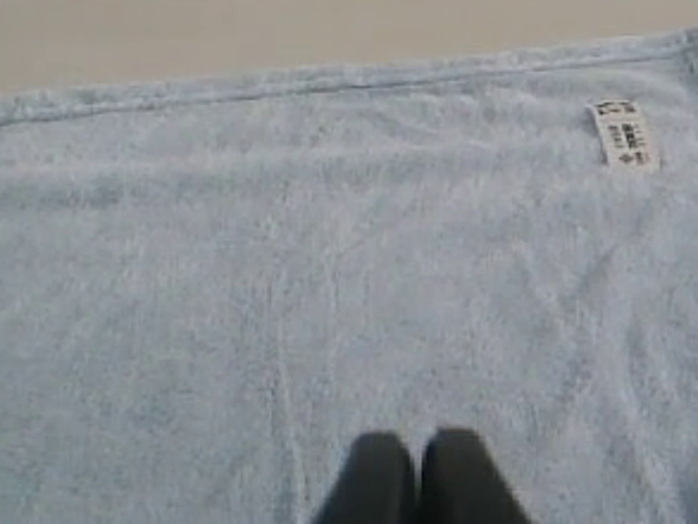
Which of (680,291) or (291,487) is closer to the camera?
(291,487)

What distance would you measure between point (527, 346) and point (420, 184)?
10.7 centimetres

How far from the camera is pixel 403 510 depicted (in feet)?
0.323

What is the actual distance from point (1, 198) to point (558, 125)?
0.236 m

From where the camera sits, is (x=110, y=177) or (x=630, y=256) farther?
(x=110, y=177)

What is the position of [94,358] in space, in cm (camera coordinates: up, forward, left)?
(-3.2, 40.9, 8.6)

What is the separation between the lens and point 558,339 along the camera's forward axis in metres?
0.390

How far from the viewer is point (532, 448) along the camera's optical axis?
1.161 feet

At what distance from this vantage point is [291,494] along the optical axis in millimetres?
350

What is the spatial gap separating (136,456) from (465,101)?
233 mm

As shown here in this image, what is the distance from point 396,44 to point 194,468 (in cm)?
28.3

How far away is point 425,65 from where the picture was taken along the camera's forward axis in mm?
550

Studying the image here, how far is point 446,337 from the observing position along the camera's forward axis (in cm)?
39.8

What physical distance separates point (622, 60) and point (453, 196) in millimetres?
132

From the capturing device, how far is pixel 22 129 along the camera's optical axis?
1.785 feet

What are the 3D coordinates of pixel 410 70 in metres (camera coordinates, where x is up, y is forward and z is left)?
(0.090, 0.548, -0.029)

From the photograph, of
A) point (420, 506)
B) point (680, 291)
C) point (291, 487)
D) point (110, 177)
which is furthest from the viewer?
point (110, 177)

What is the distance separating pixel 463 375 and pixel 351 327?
0.046 metres

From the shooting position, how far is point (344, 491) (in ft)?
0.338

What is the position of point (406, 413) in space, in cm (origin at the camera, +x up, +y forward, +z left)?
(-4.7, 37.1, -1.8)

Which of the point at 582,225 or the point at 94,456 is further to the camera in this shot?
the point at 582,225

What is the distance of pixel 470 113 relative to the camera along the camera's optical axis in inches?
20.26

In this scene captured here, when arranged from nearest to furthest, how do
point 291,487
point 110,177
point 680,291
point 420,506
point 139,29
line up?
point 420,506, point 291,487, point 680,291, point 110,177, point 139,29
